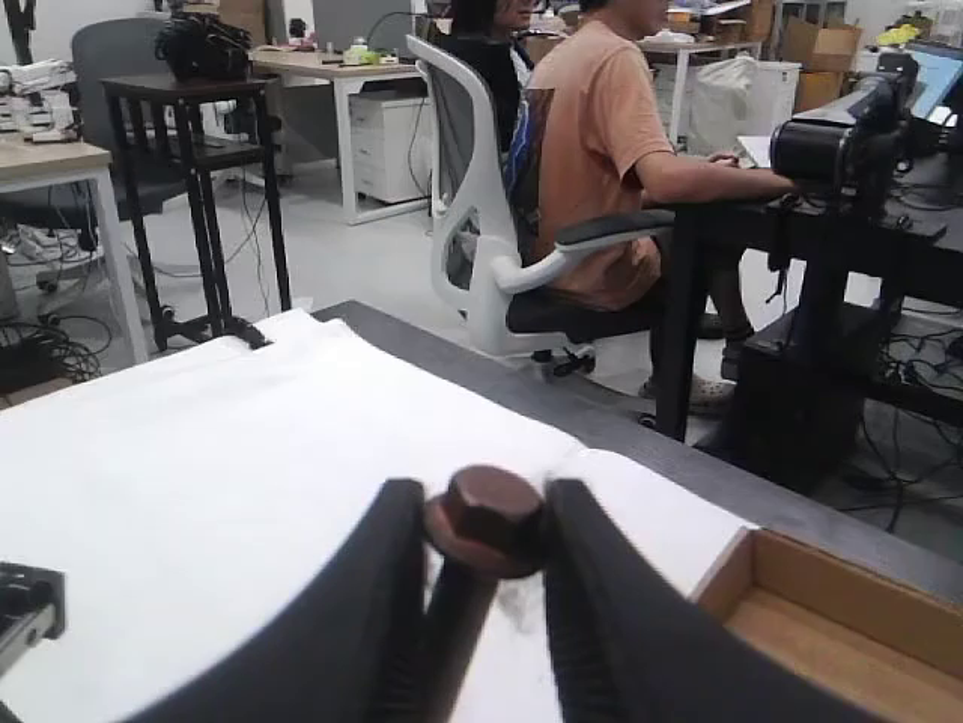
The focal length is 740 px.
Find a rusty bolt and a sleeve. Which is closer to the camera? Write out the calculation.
Rusty bolt: pixel (483, 523), depth ~ 10.9 cm
Sleeve: pixel (623, 106), depth ~ 137.6 cm
Compare the depths: 10.9 < 137.6
Answer: rusty bolt
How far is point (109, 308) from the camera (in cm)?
265.4
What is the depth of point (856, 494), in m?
1.71
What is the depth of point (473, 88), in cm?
142.7
